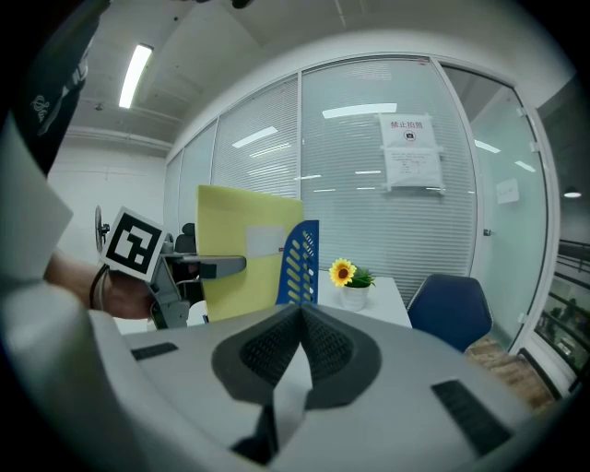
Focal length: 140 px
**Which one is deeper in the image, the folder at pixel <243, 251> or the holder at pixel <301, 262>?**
The holder sits farther back.

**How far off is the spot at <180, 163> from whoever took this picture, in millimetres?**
It's about 1796 millimetres away.

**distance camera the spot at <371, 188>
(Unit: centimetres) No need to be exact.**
I'd say 70 centimetres.

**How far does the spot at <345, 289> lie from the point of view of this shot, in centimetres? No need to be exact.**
Looks like 43 centimetres.

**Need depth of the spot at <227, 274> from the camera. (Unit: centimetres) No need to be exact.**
It's roughly 18 centimetres from the lens.

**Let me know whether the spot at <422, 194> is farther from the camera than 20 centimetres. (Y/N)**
Y

